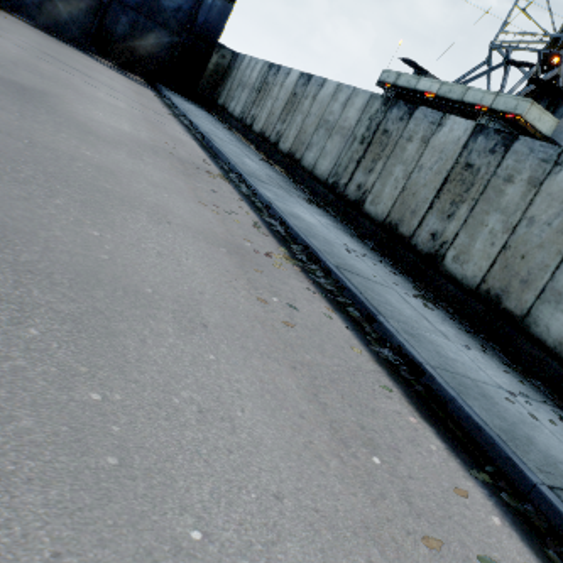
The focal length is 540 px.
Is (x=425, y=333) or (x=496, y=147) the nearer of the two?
(x=425, y=333)

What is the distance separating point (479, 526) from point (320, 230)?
7.84m

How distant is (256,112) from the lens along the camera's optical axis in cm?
2334

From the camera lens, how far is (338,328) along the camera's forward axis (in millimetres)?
6379

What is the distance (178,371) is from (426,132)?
10.4 m

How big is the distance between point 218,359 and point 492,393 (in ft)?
12.2

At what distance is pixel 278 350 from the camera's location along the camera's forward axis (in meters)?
4.92

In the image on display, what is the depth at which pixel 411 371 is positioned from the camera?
6.08 m

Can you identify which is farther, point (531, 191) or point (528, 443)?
point (531, 191)

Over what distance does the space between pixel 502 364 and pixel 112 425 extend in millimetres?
6630

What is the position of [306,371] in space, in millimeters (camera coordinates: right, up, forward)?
(243, -795, 4810)

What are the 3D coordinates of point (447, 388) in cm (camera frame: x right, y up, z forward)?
(177, -113, 562)

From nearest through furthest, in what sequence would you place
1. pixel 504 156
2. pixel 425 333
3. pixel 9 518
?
pixel 9 518 < pixel 425 333 < pixel 504 156

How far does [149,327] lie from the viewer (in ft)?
13.7

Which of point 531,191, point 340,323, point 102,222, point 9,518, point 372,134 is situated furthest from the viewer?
point 372,134

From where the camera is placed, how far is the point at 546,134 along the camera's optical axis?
22.3 metres

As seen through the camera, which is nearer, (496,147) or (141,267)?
(141,267)

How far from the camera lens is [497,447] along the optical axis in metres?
4.85

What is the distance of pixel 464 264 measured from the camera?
10.0 m

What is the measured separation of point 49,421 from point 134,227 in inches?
144

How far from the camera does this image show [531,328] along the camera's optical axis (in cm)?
833

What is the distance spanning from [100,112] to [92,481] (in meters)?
11.3

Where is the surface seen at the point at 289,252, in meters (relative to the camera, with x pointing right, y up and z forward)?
(0.17, 0.47, 8.80)
